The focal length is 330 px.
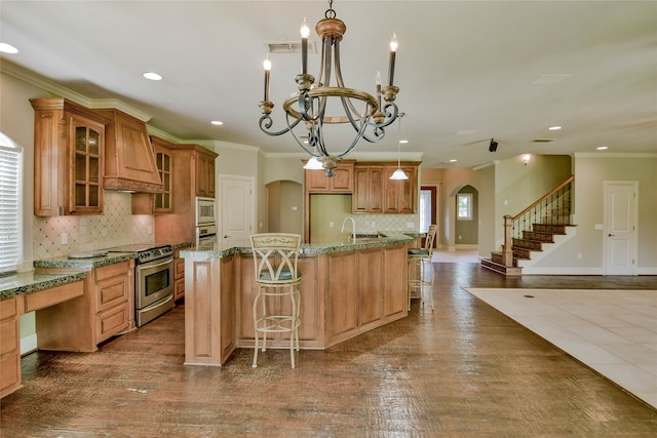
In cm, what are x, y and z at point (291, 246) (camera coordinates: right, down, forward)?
(-32, 24, 282)

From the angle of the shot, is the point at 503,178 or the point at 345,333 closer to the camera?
the point at 345,333

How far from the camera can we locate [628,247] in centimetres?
744

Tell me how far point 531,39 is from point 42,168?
4.48m

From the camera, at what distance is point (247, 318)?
3324 mm

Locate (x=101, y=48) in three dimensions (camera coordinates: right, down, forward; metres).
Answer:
(-1.87, -1.40, 2.70)

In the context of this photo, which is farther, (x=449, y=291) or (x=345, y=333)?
(x=449, y=291)

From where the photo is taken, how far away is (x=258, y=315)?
331cm

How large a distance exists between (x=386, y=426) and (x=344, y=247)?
5.42 feet

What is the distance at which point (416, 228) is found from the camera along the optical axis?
7.07 meters

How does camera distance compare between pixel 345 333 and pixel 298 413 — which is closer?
pixel 298 413

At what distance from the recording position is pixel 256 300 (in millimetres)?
2971

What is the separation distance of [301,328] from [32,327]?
2632 millimetres

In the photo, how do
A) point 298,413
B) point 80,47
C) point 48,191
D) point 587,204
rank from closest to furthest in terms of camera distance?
point 298,413 → point 80,47 → point 48,191 → point 587,204

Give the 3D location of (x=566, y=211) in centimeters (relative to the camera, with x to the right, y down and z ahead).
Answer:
(596, -18, 825)

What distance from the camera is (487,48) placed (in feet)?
8.72

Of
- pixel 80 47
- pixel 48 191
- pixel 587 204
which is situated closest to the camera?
pixel 80 47

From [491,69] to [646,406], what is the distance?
2.91m

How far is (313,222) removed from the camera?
7.36 meters

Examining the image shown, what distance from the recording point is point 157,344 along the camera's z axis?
11.2ft

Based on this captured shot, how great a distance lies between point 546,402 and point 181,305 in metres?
4.48

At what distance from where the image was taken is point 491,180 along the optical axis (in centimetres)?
899

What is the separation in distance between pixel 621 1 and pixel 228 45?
2.71 meters
